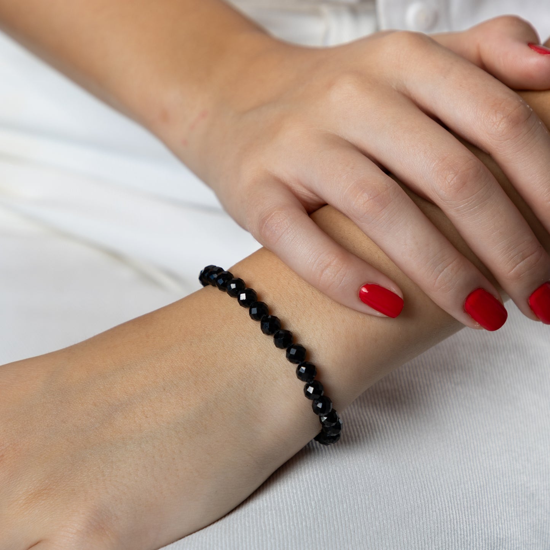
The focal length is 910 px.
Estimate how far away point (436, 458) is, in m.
0.28
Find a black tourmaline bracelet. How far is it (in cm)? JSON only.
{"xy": [281, 342], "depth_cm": 26.3}
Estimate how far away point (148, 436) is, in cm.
25.6
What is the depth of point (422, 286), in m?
0.27
